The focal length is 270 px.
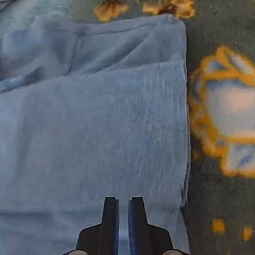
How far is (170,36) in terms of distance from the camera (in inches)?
6.77

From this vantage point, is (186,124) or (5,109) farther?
(5,109)

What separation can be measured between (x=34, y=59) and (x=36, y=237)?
157 mm

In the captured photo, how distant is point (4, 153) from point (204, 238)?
173 mm

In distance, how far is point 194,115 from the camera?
17.6 centimetres

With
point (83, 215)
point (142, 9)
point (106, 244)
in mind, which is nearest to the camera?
point (106, 244)

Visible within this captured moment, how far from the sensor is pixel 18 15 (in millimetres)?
266

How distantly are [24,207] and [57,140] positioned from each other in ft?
0.20

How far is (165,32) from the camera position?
173 mm

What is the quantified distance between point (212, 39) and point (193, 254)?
0.492 feet

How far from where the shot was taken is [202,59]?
180mm

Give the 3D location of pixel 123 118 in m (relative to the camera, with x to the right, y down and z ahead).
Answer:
(-0.002, -0.006, 0.171)

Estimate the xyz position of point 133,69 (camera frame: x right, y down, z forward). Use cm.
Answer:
(0.4, -3.8, 17.3)

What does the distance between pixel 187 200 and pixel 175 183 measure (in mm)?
23

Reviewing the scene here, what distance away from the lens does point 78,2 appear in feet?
0.77

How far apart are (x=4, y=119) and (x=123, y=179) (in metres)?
0.13

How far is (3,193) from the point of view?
204 mm

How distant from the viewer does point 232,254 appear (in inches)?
5.82

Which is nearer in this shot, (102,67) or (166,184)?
(166,184)

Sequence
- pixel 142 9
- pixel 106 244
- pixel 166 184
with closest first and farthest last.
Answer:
pixel 106 244
pixel 166 184
pixel 142 9

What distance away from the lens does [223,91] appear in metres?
0.17

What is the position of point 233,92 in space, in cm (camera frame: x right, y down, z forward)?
(7.2, -2.3, 16.8)

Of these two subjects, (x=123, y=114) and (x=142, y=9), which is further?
(x=142, y=9)
